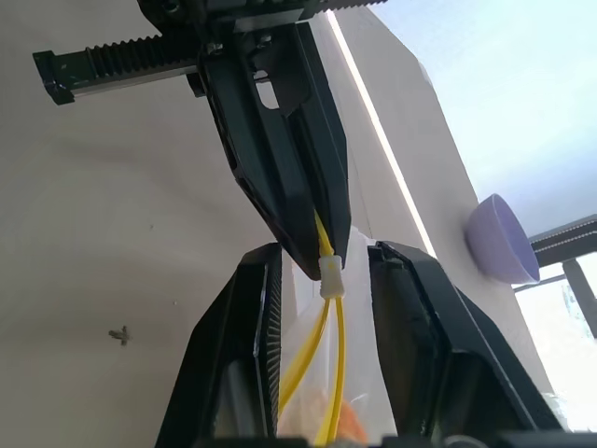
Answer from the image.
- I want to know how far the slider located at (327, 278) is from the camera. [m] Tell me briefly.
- About 0.101 m from the camera.
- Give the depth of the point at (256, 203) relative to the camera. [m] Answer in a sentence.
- It's about 0.101 m away.
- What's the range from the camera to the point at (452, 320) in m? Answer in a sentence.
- Its depth is about 0.063 m.
